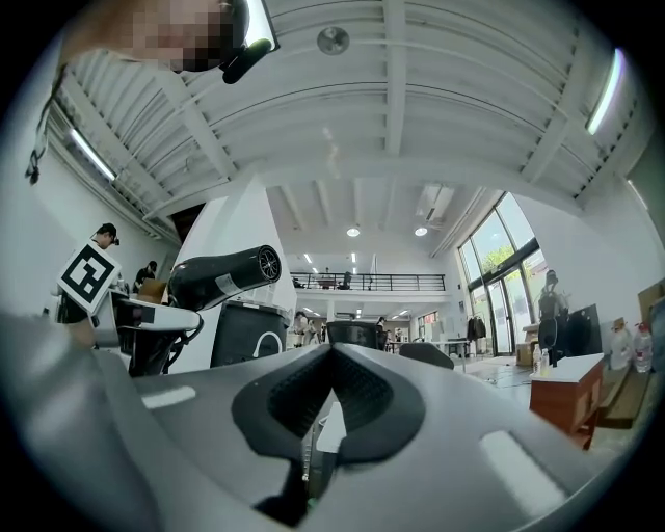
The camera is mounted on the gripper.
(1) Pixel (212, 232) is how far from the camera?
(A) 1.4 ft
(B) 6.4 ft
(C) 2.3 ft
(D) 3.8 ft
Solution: D
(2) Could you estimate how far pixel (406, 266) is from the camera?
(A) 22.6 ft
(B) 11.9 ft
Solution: A
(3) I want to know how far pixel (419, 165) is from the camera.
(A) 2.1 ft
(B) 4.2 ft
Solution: B
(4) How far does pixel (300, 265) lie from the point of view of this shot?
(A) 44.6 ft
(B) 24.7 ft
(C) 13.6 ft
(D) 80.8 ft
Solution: B
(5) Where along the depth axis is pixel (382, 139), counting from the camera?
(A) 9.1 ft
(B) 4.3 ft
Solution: B
